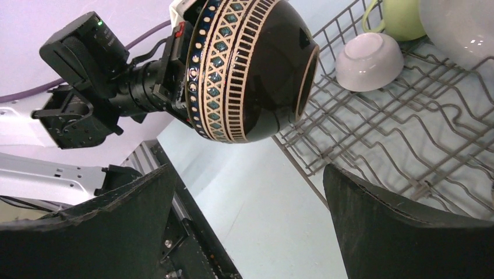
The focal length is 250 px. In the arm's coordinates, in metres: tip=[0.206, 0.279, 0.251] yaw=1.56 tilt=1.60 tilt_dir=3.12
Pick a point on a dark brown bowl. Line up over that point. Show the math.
Dark brown bowl: pixel (254, 49)
Where the gripper would land: (353, 265)
Gap right in the picture ~ 0.033 m (measured parallel to the ground, though from here the point appears left of the landing spot)
Gap up in the picture ~ 0.038 m
Picture right, in the arm's axes = (cos(yaw), sin(yaw)) = (cos(1.56), sin(1.56)) = (0.011, 1.000)
Picture up, in the arm's axes = (-sin(yaw), cos(yaw)) = (-1.000, 0.011)
Move = gap right * picture right + gap up * picture up = 0.033 * (0.011, 1.000) + 0.038 * (-1.000, 0.011) = (-0.038, 0.033) m
New position = tip + move = (0.206, 0.279) + (-0.038, 0.033) = (0.168, 0.312) m
Distance to move = sqrt((-0.038)**2 + 0.033**2) = 0.050 m
Lined up already (within 0.02 m)? 0.050 >= 0.02, so no
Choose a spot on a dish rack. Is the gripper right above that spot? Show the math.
Dish rack: pixel (383, 143)
Where the gripper would land: (353, 265)
Gap right in the picture ~ 0.085 m
Gap up in the picture ~ 0.153 m
Picture right, in the arm's axes = (cos(yaw), sin(yaw)) = (cos(1.56), sin(1.56)) = (0.011, 1.000)
Picture up, in the arm's axes = (-sin(yaw), cos(yaw)) = (-1.000, 0.011)
Move = gap right * picture right + gap up * picture up = 0.085 * (0.011, 1.000) + 0.153 * (-1.000, 0.011) = (-0.152, 0.087) m
New position = tip + move = (0.206, 0.279) + (-0.152, 0.087) = (0.054, 0.366) m
Distance to move = sqrt((-0.152)**2 + 0.087**2) = 0.175 m
Lined up (within 0.02 m)? 0.175 >= 0.02, so no
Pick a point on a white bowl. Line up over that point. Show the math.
White bowl: pixel (369, 60)
Where the gripper would land: (353, 265)
Gap right in the picture ~ 0.115 m
Gap up in the picture ~ 0.274 m
Picture right, in the arm's axes = (cos(yaw), sin(yaw)) = (cos(1.56), sin(1.56)) = (0.011, 1.000)
Picture up, in the arm's axes = (-sin(yaw), cos(yaw)) = (-1.000, 0.011)
Move = gap right * picture right + gap up * picture up = 0.115 * (0.011, 1.000) + 0.274 * (-1.000, 0.011) = (-0.273, 0.118) m
New position = tip + move = (0.206, 0.279) + (-0.273, 0.118) = (-0.067, 0.397) m
Distance to move = sqrt((-0.273)**2 + 0.118**2) = 0.297 m
Lined up already (within 0.02 m)? 0.297 >= 0.02, so no
